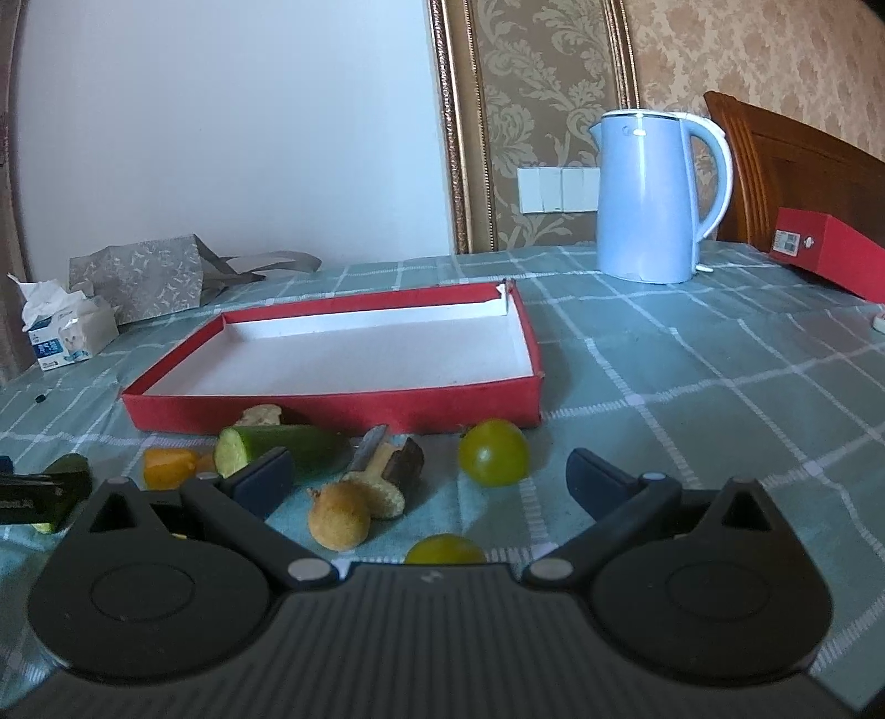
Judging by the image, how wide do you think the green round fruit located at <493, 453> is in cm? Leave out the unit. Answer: 3.5
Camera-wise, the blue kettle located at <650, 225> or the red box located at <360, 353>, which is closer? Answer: red box
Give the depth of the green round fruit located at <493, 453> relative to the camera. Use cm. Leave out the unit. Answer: 19.2
